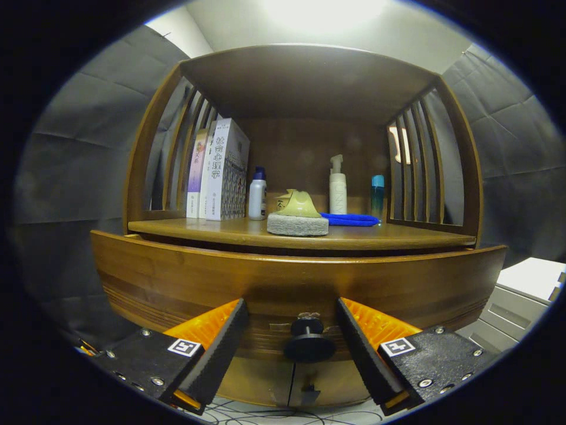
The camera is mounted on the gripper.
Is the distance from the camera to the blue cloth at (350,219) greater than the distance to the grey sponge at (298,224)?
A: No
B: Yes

B

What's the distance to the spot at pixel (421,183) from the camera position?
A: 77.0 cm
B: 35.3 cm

B

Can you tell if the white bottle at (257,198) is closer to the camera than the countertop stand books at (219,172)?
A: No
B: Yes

A

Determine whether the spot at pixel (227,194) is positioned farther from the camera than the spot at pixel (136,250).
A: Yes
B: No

A

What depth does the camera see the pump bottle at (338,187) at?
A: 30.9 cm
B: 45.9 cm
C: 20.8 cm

B

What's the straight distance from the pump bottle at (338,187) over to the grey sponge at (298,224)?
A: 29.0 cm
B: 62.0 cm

A

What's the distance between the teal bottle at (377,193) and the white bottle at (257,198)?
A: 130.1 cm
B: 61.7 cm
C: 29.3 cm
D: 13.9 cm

C

